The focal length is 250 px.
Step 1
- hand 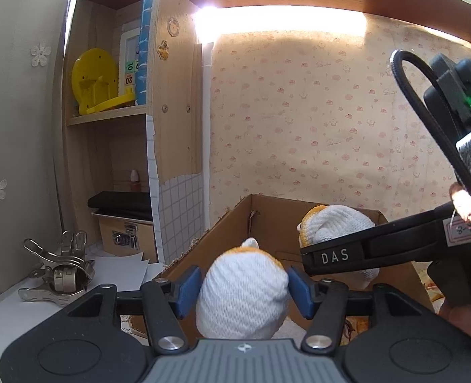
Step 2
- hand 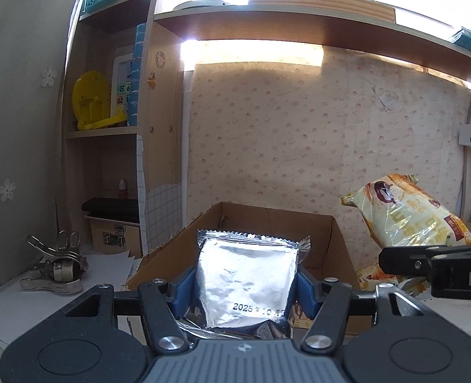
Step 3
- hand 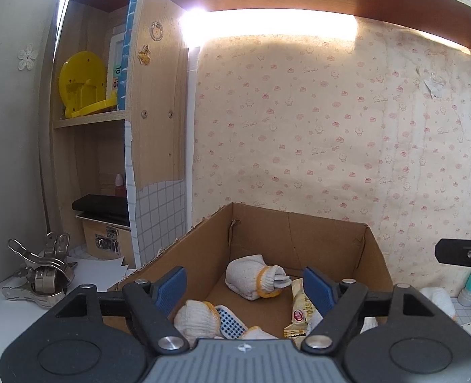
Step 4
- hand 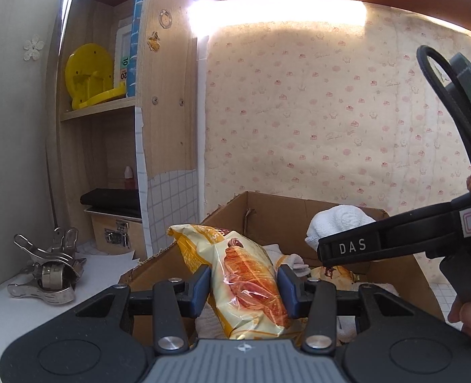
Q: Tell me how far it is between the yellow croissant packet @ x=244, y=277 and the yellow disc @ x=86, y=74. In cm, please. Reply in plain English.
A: I'd say 40.5 centimetres.
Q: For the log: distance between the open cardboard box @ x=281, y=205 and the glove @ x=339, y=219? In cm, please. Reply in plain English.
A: Just about 17.3 centimetres.
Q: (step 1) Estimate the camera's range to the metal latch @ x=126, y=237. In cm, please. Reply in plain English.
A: About 39.4 centimetres from the camera.
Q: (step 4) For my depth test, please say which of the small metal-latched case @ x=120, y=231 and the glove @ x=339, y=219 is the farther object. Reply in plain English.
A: It's the small metal-latched case.
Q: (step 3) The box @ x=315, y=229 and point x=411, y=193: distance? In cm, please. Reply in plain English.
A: ~16.1 centimetres
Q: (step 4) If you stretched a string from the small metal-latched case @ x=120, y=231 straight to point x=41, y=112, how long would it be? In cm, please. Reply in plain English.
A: Roughly 23.1 centimetres.
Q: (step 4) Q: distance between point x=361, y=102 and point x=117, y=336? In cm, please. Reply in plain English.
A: roughly 36.0 centimetres
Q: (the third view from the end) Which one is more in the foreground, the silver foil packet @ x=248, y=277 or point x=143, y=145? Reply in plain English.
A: The silver foil packet @ x=248, y=277 is in front.
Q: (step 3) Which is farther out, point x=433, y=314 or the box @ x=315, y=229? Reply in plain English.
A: The box @ x=315, y=229 is the farther one.
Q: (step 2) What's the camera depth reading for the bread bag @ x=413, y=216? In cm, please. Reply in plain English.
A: 14.1 centimetres from the camera.
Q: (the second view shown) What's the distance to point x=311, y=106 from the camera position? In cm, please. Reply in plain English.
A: It's about 41.1 centimetres away.
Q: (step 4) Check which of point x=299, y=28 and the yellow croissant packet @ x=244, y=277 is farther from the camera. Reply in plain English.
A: That would be point x=299, y=28.
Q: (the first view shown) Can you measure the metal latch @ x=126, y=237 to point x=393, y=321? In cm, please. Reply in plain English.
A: My estimate is 41.0 centimetres.
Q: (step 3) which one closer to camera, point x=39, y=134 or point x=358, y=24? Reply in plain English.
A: Point x=358, y=24, I think.
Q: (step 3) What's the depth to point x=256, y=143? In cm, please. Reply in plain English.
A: Close to 36.7 centimetres.
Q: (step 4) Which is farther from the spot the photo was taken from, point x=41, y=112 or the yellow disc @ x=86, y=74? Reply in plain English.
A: That's the yellow disc @ x=86, y=74.
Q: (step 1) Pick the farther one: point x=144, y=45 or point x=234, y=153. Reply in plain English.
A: point x=234, y=153
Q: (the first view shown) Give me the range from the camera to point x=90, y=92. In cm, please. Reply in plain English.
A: Maybe 34.3 centimetres.
